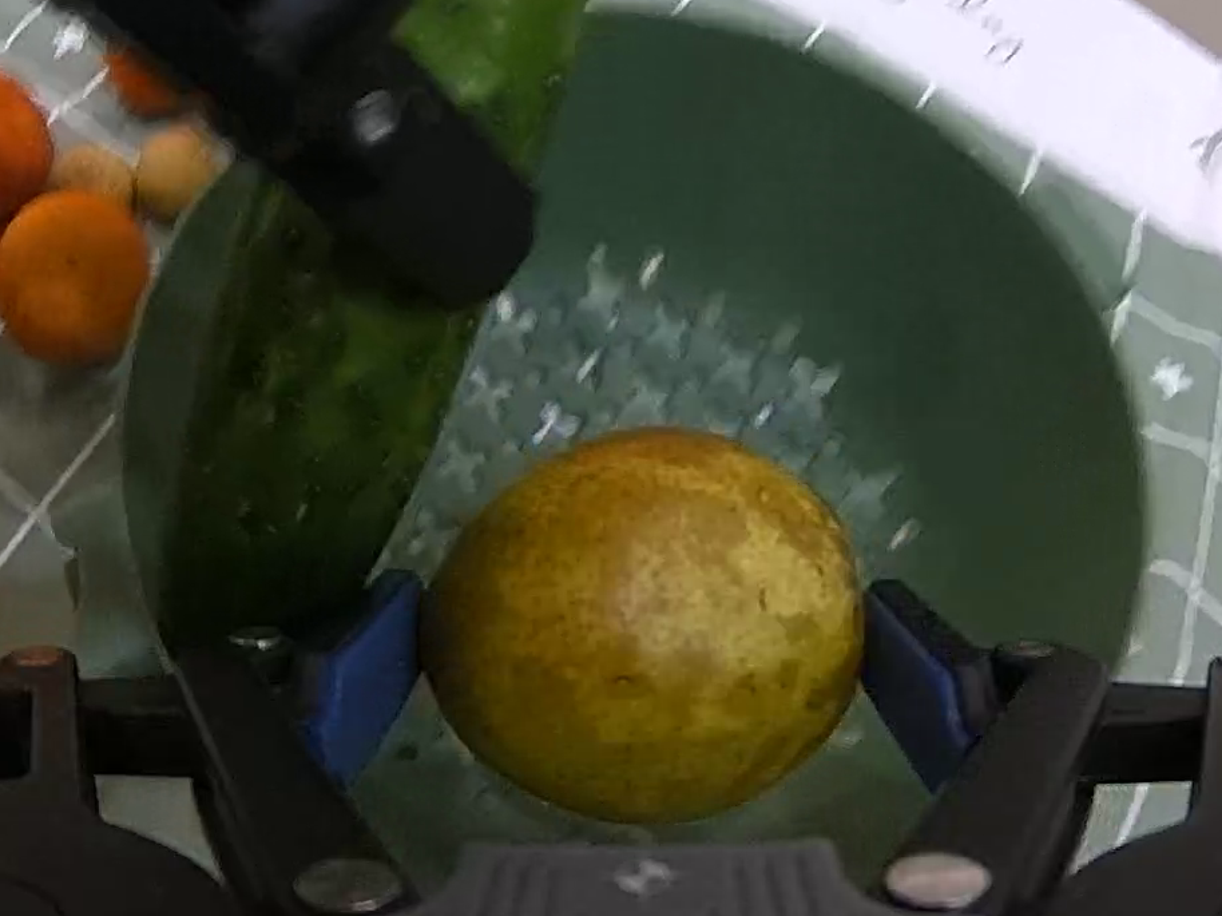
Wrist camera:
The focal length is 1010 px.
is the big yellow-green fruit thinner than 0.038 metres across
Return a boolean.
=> false
